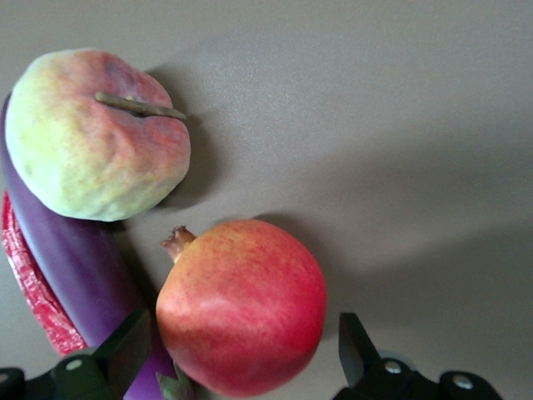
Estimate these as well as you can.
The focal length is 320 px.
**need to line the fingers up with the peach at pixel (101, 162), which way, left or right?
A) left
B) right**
A

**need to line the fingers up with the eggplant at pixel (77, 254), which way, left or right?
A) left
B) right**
A

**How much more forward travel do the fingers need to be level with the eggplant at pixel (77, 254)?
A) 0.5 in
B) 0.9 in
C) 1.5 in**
A

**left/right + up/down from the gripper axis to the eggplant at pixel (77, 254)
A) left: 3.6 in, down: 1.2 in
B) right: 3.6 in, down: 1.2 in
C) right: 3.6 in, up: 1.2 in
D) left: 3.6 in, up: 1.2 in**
D

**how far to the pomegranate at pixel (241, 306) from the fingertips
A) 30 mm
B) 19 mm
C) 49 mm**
C

